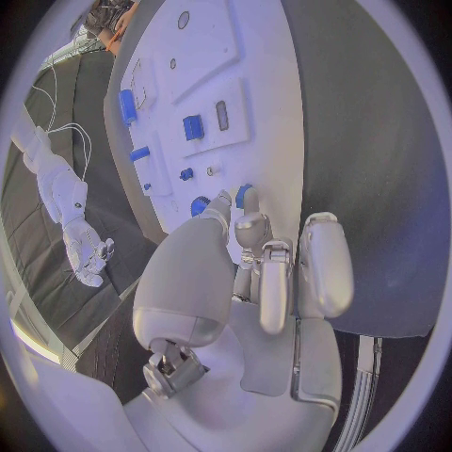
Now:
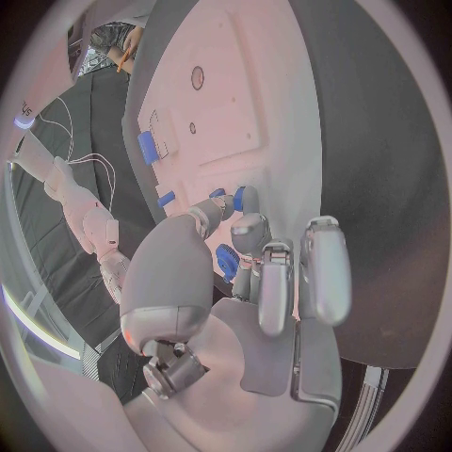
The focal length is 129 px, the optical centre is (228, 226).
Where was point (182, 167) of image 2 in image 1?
[158, 115]
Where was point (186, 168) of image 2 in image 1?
[163, 113]
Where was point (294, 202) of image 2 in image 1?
[272, 110]
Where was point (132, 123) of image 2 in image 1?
[114, 92]
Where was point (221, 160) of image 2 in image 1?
[198, 89]
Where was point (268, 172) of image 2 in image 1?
[245, 85]
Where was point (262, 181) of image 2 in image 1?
[238, 91]
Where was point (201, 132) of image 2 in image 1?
[181, 65]
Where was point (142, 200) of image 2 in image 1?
[119, 186]
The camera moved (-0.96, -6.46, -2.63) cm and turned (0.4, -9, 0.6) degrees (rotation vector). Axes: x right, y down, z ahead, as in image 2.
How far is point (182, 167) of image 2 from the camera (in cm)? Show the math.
In image 1: (158, 115)
Lens distortion: too large to triangulate
Depth by eye ≈ 21.3 cm
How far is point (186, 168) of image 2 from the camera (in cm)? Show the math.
In image 1: (163, 113)
Lens distortion: too large to triangulate
Depth by eye ≈ 20.4 cm
